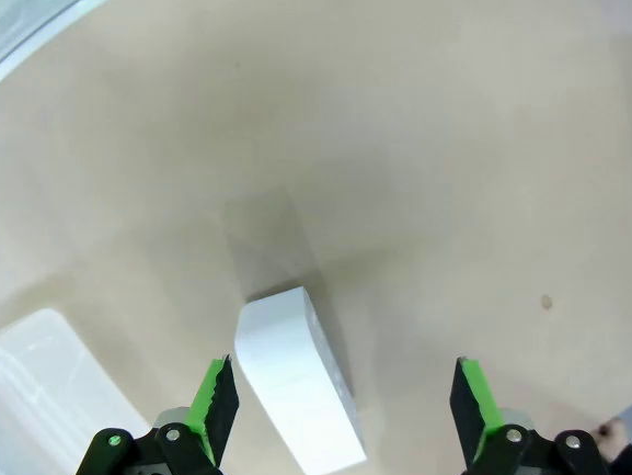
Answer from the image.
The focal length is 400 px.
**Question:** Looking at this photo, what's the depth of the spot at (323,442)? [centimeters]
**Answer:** 24.3

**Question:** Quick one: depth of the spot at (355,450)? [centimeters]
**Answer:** 24.7

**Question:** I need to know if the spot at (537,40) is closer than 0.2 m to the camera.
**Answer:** No.

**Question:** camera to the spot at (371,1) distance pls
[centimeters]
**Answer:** 22.9

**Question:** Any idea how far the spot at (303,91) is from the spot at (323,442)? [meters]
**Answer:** 0.232

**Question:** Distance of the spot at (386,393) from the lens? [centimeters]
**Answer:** 31.9

